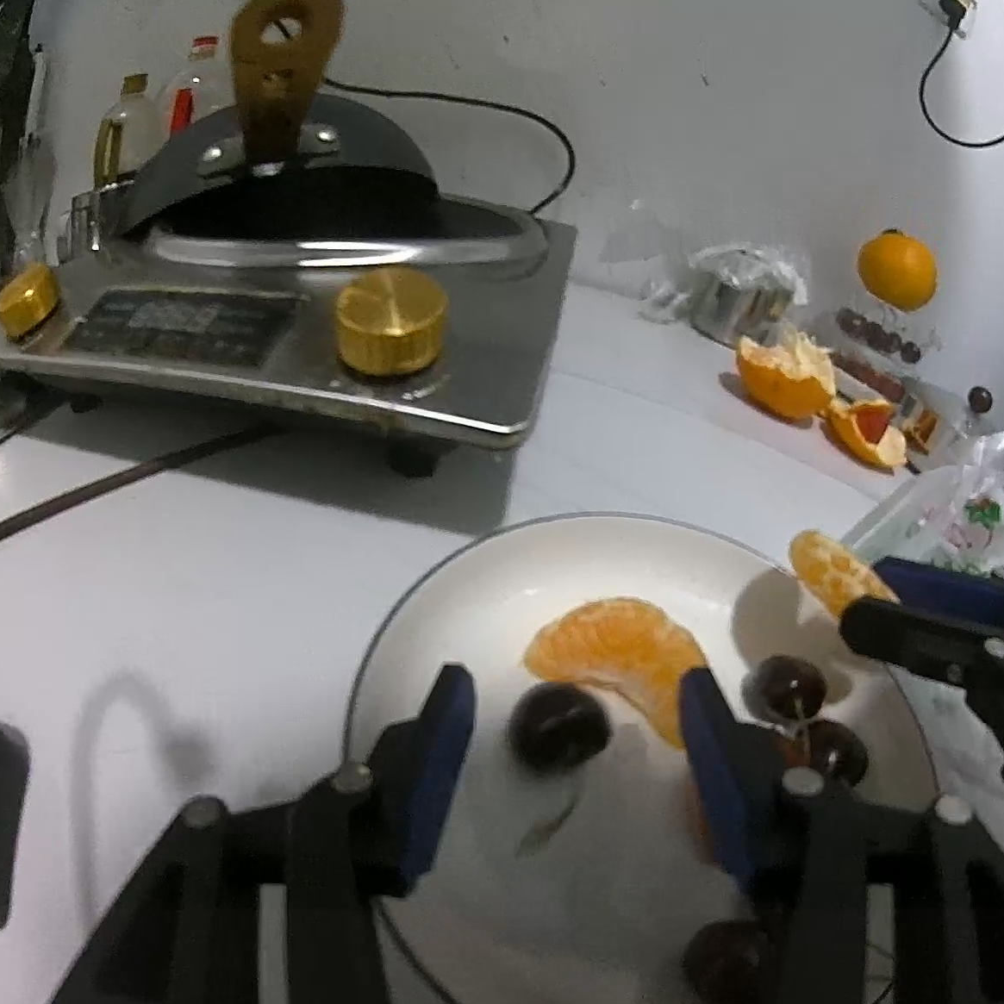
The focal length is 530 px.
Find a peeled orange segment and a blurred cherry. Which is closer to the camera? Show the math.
Peeled orange segment: at (620, 657), depth ≈ 15.9 cm
Blurred cherry: at (559, 726), depth ≈ 12.8 cm
Compare the depths: 12.8 < 15.9
Closer: blurred cherry
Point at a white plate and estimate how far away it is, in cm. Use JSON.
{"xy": [490, 614], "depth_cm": 16.4}
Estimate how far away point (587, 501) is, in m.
0.257
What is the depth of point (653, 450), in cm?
31.1
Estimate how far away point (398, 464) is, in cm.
23.1
